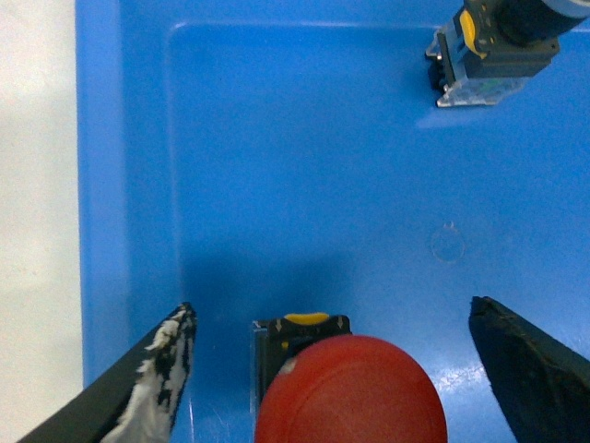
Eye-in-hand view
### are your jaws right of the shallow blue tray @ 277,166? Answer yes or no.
Yes

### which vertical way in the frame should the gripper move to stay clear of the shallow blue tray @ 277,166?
Down

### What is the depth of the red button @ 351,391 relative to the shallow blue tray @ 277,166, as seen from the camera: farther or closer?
Closer

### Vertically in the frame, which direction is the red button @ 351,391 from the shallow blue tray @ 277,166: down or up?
Down

